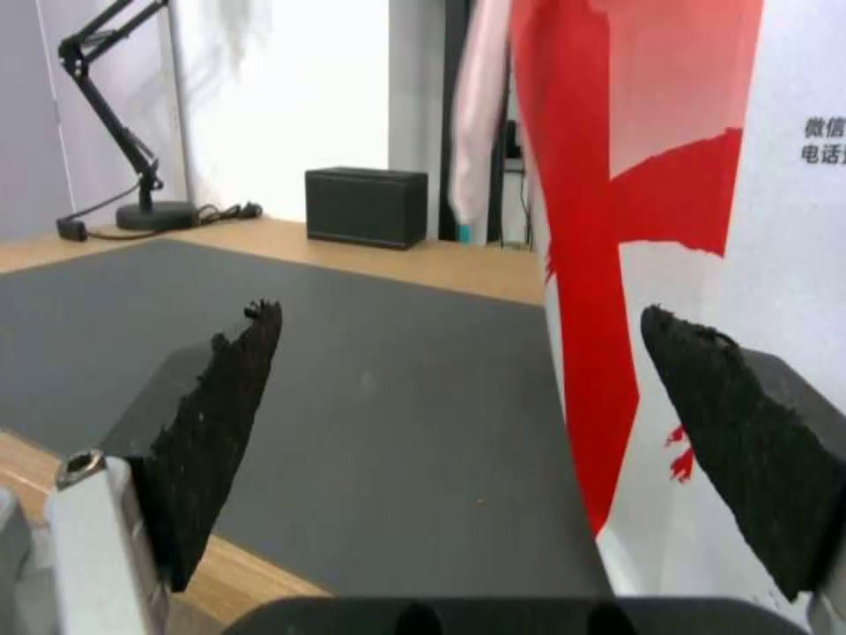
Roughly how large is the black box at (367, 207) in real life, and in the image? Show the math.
True size ≈ 22.3 cm
Opposite edges: (306, 203), (427, 212)
Size in pixels = √((427 - 306)² + (212 - 203)²) = 121 px
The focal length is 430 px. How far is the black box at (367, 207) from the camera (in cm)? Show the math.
Depth = focal length × true size / size in pixels = 430 × 22.3 / 121 = 79.2 cm
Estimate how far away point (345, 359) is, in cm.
41.2
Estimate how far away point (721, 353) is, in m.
0.094
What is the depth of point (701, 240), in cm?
16.4
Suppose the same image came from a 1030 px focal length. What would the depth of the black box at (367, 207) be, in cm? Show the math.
Depth = focal length × true size / size in pixels = 1030 × 22.3 / 121 = 189.8 cm
